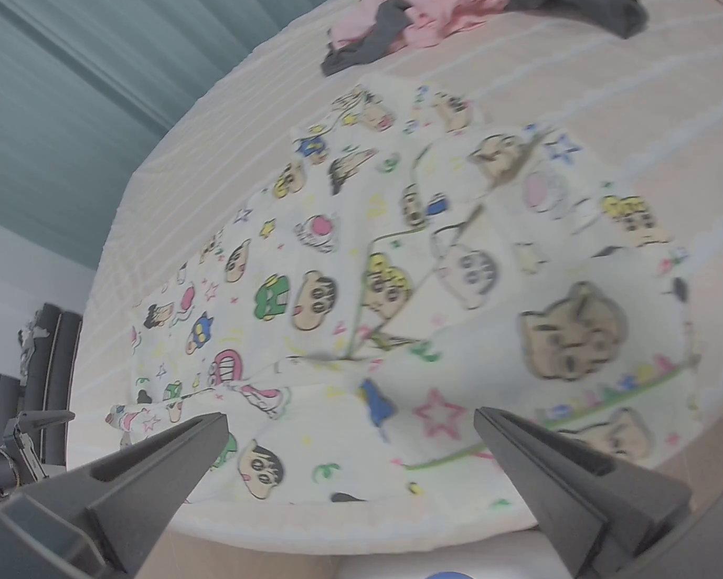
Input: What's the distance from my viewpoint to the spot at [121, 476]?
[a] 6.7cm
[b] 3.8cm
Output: b
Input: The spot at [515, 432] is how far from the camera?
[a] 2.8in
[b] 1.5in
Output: a
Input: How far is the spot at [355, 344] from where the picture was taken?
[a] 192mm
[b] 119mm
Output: a
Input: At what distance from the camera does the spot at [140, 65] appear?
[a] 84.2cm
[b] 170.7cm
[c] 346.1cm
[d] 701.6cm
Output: a
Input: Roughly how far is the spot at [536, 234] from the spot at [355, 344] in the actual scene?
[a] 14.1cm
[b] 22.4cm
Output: a
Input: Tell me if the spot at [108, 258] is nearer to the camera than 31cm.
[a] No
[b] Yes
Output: a
